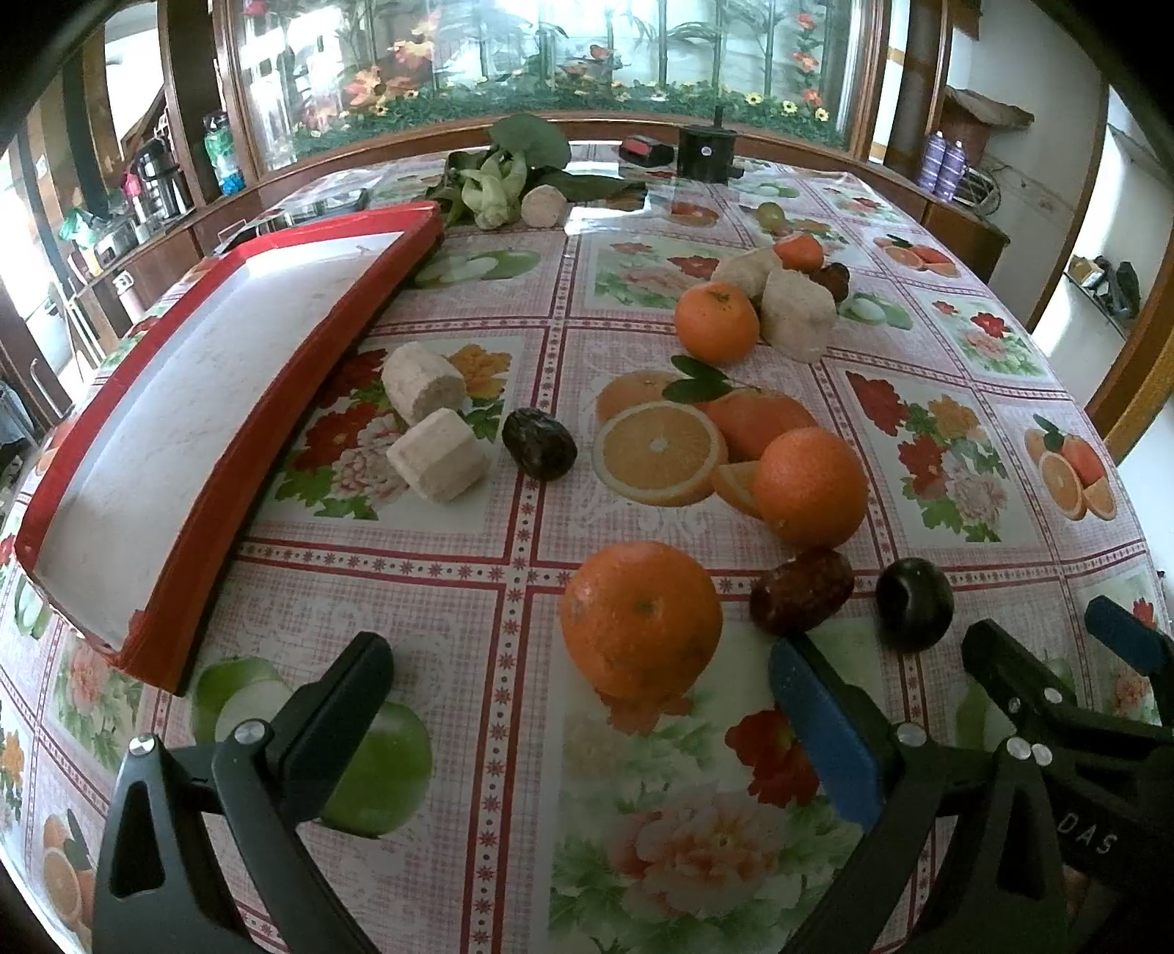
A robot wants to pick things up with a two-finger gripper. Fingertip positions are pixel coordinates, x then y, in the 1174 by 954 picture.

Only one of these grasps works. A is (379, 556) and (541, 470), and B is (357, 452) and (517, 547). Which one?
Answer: B

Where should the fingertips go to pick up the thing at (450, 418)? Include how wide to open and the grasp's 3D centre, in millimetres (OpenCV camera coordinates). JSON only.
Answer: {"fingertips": [[365, 514], [521, 441]], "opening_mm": 56, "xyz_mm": [-43, -9, 137]}

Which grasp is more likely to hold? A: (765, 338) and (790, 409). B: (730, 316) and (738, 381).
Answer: B

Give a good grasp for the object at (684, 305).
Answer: [[653, 335], [765, 341]]

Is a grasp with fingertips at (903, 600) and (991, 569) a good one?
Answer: No

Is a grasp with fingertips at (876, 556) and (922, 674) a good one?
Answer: Yes

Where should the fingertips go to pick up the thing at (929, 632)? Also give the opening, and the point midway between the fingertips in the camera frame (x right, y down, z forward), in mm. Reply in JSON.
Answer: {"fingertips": [[878, 523], [922, 717]], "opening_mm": 66, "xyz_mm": [100, 34, 110]}

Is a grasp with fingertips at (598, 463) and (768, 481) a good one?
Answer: No

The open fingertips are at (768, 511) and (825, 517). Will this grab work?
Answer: No

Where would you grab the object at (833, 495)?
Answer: [[734, 445], [868, 647]]

